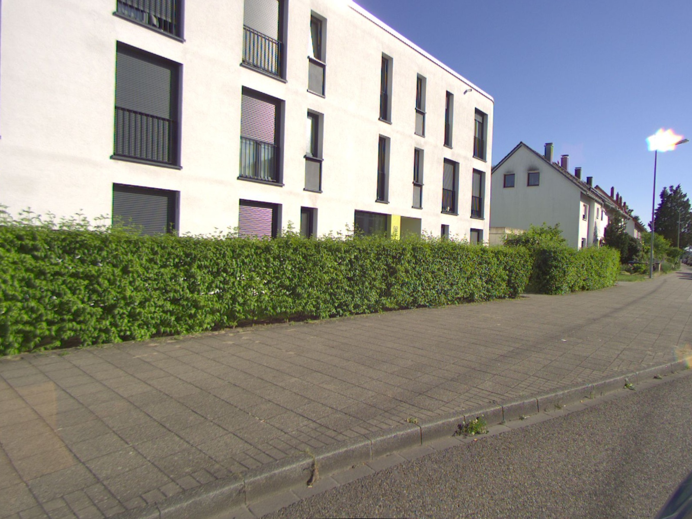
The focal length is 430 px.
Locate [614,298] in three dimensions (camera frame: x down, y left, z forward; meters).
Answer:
(1.16, -8.32, 12.98)

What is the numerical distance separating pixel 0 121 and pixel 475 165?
1798 cm

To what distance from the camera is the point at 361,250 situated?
855cm

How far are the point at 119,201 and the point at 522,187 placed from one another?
34652mm

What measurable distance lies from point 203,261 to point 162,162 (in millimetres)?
4360

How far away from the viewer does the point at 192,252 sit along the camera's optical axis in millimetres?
6394

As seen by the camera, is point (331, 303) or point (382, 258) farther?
point (382, 258)

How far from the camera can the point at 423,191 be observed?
57.4 ft

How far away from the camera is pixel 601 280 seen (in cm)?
1722

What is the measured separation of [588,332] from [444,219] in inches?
462

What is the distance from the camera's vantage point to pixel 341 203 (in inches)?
554

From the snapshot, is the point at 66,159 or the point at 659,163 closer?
the point at 66,159

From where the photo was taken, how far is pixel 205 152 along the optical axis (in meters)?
10.6

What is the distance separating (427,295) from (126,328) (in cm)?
629

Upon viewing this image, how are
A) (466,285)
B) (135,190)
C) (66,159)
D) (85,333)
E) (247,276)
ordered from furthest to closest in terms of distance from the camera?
(466,285)
(135,190)
(66,159)
(247,276)
(85,333)

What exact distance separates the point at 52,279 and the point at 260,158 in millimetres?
7394

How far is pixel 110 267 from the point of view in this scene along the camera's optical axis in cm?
562

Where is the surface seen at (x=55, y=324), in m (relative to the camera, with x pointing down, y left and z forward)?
(0.76, 3.55, 5.41)

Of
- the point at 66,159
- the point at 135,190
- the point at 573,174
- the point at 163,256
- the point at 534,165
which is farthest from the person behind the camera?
the point at 573,174

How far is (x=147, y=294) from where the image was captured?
603 cm

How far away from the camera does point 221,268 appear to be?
22.3ft

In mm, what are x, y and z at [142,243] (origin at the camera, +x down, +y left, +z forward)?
(-207, 2727, 5900)

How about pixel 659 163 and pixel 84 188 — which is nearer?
pixel 84 188
